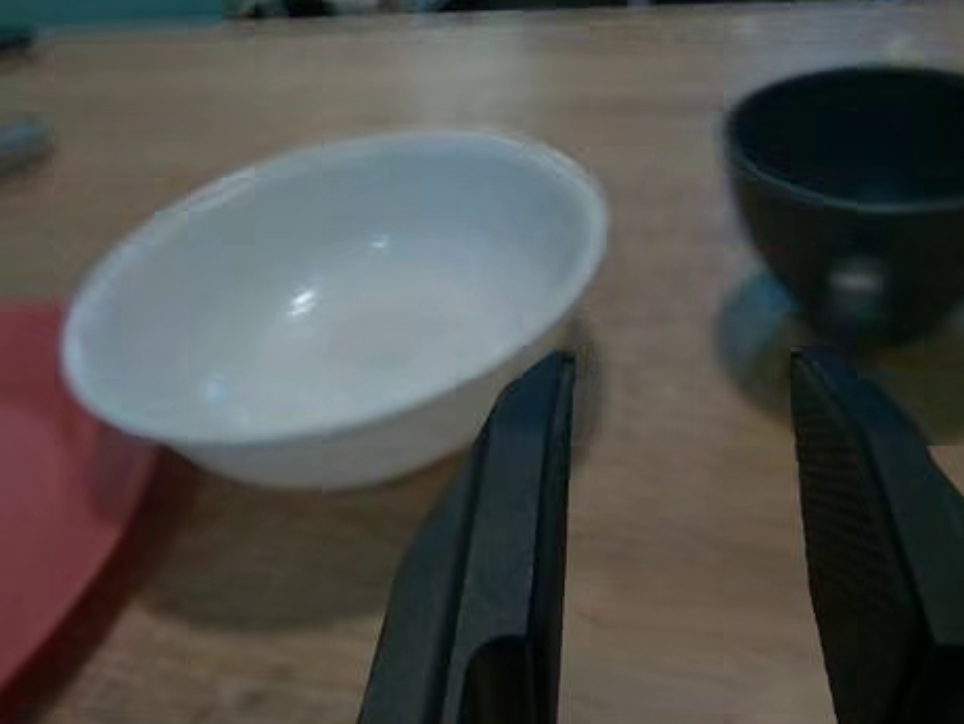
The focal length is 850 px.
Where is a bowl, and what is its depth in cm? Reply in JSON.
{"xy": [312, 325], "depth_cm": 29.4}
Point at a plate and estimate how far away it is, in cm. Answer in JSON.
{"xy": [30, 488], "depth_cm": 26.0}
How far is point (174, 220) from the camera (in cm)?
28.3
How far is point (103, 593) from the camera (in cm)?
22.6
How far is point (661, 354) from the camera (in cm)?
26.9
